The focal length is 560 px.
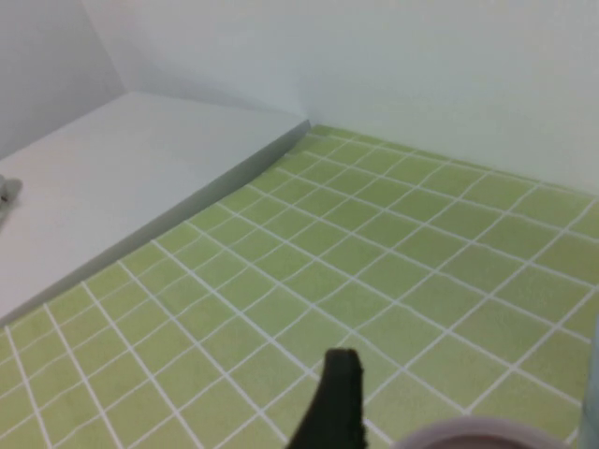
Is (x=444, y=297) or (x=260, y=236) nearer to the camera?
(x=444, y=297)

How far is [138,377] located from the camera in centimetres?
46.5

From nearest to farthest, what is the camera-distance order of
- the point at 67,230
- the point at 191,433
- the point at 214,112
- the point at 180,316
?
the point at 191,433 → the point at 180,316 → the point at 67,230 → the point at 214,112

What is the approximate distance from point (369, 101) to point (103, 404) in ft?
1.317

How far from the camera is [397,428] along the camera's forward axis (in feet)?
1.116

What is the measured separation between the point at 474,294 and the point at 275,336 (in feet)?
0.503

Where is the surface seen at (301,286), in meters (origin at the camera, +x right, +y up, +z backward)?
(0.008, -0.046, -0.482)

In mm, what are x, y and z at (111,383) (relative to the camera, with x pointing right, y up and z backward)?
(-149, -125, -469)

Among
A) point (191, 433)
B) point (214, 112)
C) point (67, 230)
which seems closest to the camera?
point (191, 433)

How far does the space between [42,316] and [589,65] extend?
546 mm

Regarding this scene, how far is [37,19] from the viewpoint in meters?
1.068

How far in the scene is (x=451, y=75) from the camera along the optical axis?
50.8 centimetres

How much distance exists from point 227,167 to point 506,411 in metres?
0.480

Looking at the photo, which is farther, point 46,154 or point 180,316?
point 46,154

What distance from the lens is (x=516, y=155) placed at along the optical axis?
0.509 metres

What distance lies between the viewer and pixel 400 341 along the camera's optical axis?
0.396 metres

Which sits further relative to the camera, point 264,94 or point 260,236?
point 264,94

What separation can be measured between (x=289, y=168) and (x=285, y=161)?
0.023 m

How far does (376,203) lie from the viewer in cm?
55.3

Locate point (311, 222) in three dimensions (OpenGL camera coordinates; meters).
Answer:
(0.018, 0.011, -0.564)

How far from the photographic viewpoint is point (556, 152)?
0.475 m

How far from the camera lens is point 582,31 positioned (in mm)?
393
